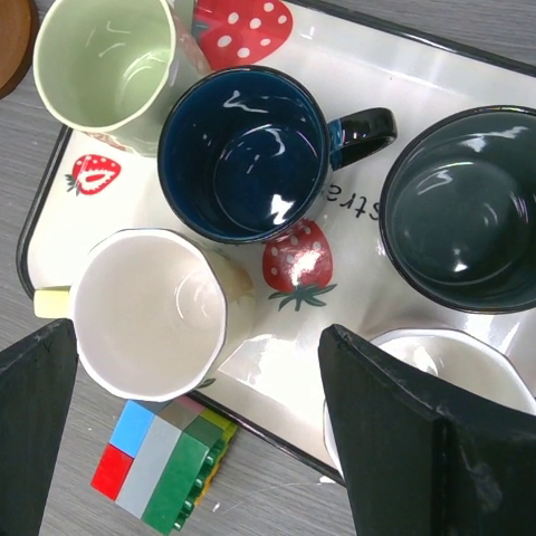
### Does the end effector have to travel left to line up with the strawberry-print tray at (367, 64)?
No

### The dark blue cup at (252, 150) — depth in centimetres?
That's 30.9 cm.

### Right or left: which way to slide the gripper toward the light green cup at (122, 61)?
I'm going with left.

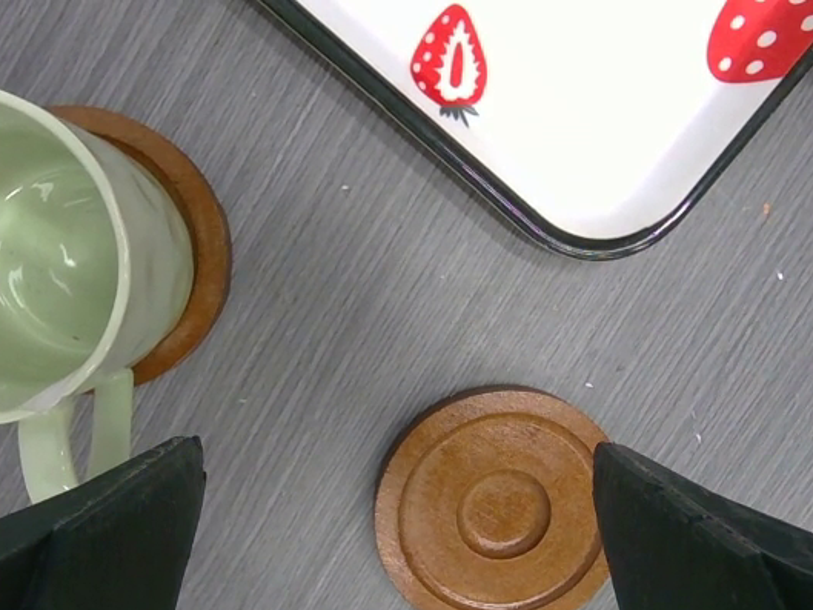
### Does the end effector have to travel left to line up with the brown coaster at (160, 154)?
Yes

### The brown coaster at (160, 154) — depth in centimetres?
That's 25.0 cm.

